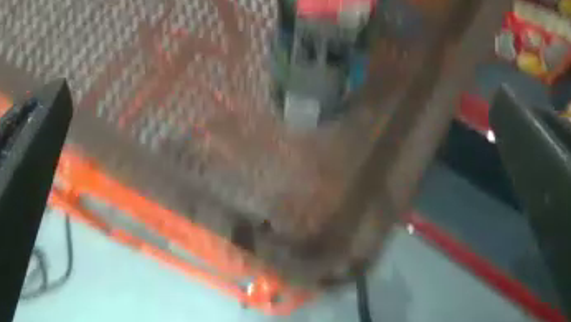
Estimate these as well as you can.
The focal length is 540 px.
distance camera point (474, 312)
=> 110.7 cm
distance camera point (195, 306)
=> 103.8 cm
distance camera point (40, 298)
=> 101.9 cm
